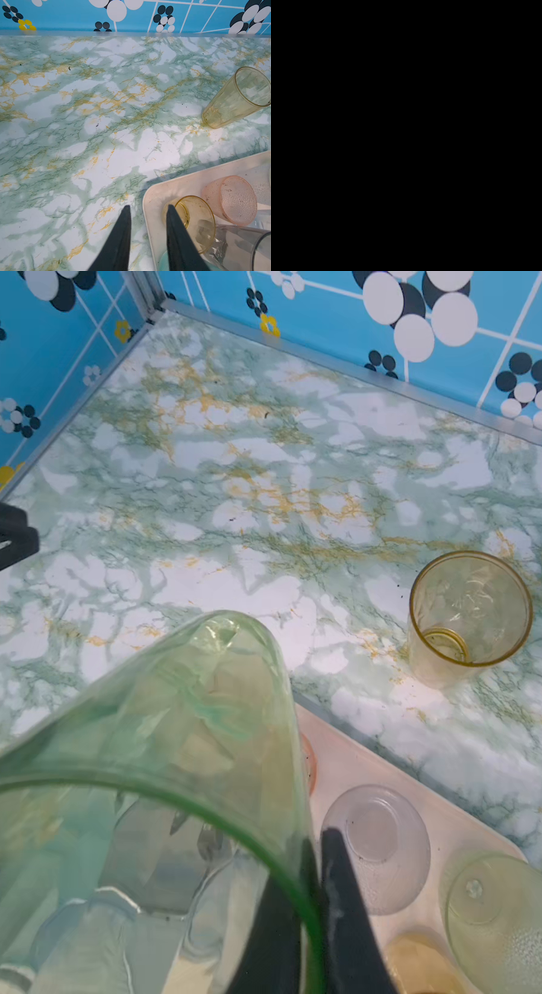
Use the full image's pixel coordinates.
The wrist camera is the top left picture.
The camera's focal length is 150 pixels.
Question: Compute the left/right, up/down and forward/back components of the move to the yellow tumbler @ (238, 98), in the hand frame. Measure in metres. Leave out the unit. Use signs: + is right and up and forward.
Answer: (+0.17, +0.00, +0.20)

Question: I'm trying to aim at the short amber tumbler @ (196, 218) — tell me the sideways and up/down shift. Measure in metres. Leave out the unit. Positive means right and up.
Answer: (+0.09, -0.18)

Question: how far till the fingertips are even with the short amber tumbler @ (196, 218)
Measure in metres. Leave out the unit.
Answer: 0.11

